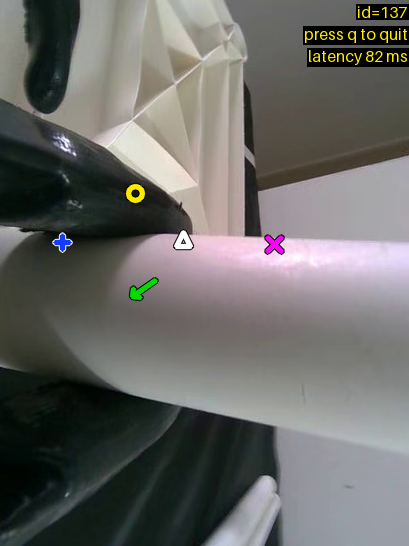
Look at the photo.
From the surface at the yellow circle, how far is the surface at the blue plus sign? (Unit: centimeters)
About 2.0 cm.
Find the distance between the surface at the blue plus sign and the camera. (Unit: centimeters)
About 7.2 cm.
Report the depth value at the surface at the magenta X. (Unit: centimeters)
About 6.4 cm.
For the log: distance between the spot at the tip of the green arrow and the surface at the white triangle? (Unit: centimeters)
About 1.5 cm.
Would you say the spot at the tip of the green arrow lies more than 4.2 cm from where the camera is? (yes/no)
Yes.
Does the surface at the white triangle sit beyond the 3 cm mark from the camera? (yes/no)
Yes.
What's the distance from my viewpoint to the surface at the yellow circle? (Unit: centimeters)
About 6.5 cm.
